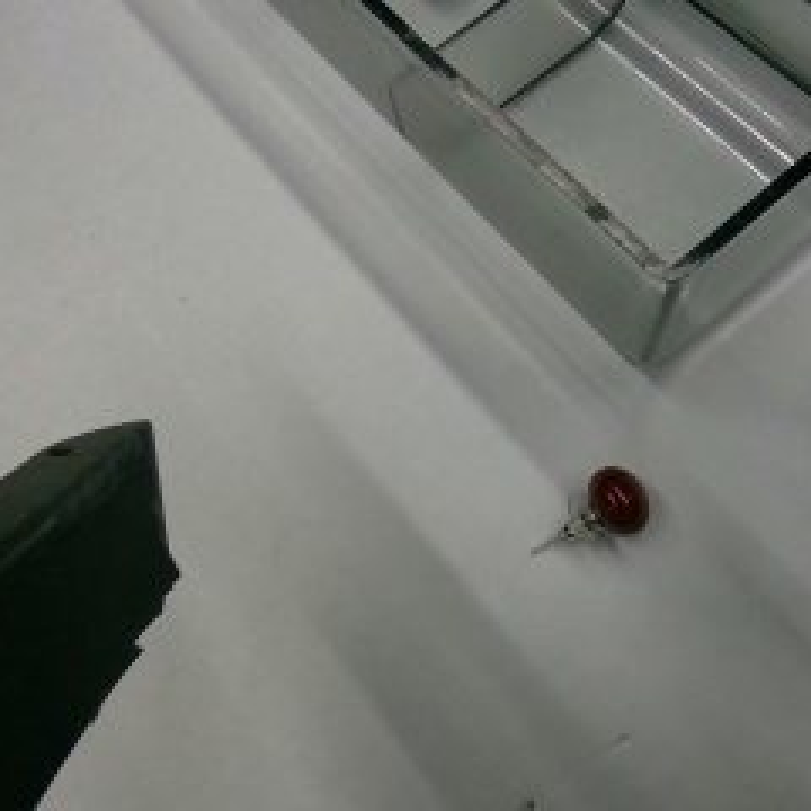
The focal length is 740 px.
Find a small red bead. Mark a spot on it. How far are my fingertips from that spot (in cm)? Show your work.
Where the fingertips would meet: at (515, 460), depth ≈ 11.2 cm
Small red bead: at (616, 488), depth ≈ 11.7 cm
Forward = object depth − fingertip depth = 11.7 − 11.2 = 0.5 cm
Right of the fingertips ≈ 1.7 cm
Down from the fingertips ≈ 0.5 cm
Distance = √(forward² + right² + down²) = √(0.5² + 1.7² + 0.5²) = 1.8 cm
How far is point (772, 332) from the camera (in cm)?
13.0
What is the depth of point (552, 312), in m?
0.136
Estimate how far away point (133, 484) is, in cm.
7.8
